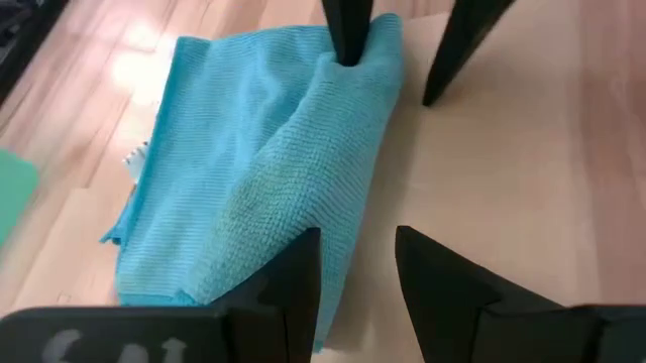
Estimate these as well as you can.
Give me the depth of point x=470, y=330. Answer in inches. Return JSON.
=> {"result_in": 2.4}
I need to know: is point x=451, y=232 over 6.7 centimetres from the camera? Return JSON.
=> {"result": true}
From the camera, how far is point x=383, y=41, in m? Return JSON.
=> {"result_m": 0.142}
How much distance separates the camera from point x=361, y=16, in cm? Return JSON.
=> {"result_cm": 14.1}
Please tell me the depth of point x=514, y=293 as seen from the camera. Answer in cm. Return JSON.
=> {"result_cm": 6.1}
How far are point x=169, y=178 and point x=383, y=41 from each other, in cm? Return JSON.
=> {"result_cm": 13.0}
